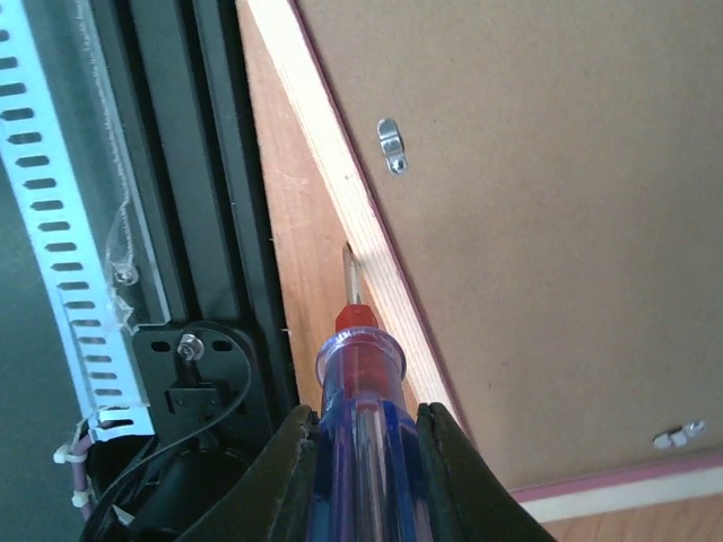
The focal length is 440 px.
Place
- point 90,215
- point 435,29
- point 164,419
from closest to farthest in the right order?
1. point 435,29
2. point 90,215
3. point 164,419

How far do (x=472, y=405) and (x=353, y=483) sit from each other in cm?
16.5

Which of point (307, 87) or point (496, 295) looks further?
point (496, 295)

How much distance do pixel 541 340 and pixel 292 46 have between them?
0.567ft

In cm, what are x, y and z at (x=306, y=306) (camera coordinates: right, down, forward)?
(-2.8, 1.9, 22.4)

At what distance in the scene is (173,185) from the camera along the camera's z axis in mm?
211

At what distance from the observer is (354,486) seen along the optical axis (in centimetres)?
7.8

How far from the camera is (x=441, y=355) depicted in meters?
0.22

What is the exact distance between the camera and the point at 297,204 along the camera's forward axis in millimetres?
207

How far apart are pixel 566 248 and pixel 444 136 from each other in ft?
0.24

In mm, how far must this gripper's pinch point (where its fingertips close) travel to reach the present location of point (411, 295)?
121

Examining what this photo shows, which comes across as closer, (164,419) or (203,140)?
(203,140)

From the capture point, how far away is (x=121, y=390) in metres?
0.26

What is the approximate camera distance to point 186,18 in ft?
0.61

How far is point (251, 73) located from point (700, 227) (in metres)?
0.20

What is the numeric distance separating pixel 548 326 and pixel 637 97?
10.3cm

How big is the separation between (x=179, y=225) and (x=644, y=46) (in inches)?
8.37

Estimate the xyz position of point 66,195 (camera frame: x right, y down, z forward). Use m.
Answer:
(-0.148, -0.037, 0.219)

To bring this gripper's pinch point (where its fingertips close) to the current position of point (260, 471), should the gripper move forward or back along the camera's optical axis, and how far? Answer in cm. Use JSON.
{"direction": "back", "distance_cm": 3.2}

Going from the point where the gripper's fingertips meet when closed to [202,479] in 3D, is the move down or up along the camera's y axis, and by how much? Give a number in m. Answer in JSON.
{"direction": "down", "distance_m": 0.073}

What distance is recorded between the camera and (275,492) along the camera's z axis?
5.8 cm

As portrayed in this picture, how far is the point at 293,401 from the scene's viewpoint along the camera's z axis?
0.24 m

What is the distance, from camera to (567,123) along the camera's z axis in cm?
17.7

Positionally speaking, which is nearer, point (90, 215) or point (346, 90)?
point (346, 90)

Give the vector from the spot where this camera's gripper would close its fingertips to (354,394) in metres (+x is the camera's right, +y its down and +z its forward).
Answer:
(-0.003, -0.004, 0.003)

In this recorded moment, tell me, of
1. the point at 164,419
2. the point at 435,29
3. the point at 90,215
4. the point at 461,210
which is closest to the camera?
the point at 435,29

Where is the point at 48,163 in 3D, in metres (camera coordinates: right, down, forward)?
(-0.154, -0.052, 0.215)
